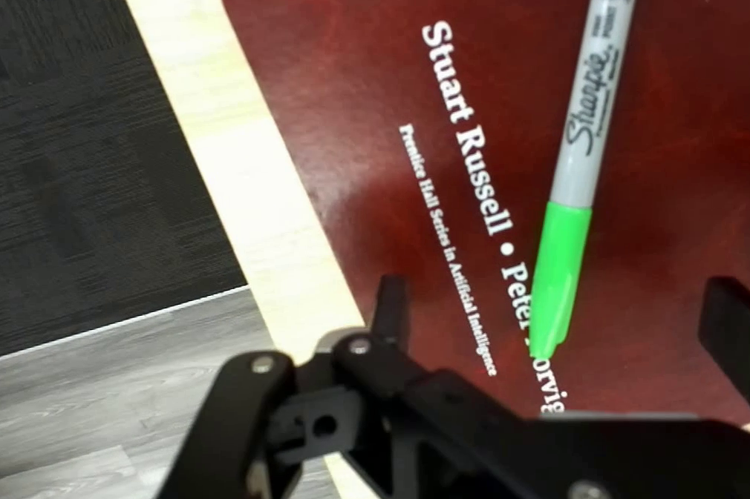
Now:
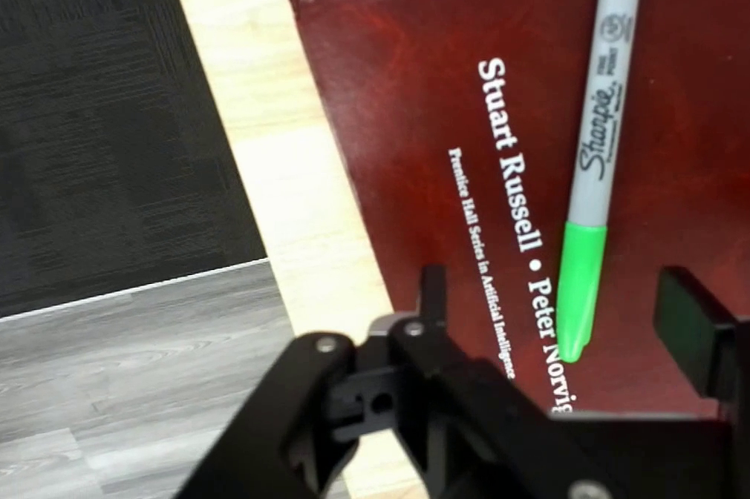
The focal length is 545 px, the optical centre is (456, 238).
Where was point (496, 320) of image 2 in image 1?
[470, 312]
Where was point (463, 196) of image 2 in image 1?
[420, 176]
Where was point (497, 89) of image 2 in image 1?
[446, 56]
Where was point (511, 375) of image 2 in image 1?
[492, 372]
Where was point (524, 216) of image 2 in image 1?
[489, 195]
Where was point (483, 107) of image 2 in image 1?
[432, 76]
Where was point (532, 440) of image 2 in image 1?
on the gripper
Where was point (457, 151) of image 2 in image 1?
[409, 128]
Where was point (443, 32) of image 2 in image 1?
out of view
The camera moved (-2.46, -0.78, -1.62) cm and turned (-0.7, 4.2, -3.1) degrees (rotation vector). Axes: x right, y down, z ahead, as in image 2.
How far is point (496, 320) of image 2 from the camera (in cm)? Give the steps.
Same point in image 1: (470, 312)
Lens distortion: small
With the camera's turn undone = (470, 312) rotated by (0.7, -4.2, 3.1) degrees = (426, 305)
Shift in x = 426 - 496 = -70 px
Pixels from centre = 426 - 456 = -30 px
Depth = (focal length * move right - pixels from centre * move ahead) / shift = (545 * (-2.46) - (-30) * (-1.62)) / (-70) = (-1340.7 - 48.6) / (-70) = -1389.3 / (-70) = 19.8 cm
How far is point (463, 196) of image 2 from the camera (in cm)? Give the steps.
Same point in image 1: (420, 176)
Lens distortion: small
With the camera's turn undone = (420, 176) rotated by (0.7, -4.2, 3.1) degrees = (383, 166)
Shift in x = 383 - 463 = -80 px
Pixels from centre = 383 - 456 = -73 px
Depth = (focal length * move right - pixels from centre * move ahead) / shift = (545 * (-2.46) - (-73) * (-1.62)) / (-80) = (-1340.7 - 118.26) / (-80) = -1458.96 / (-80) = 18.2 cm
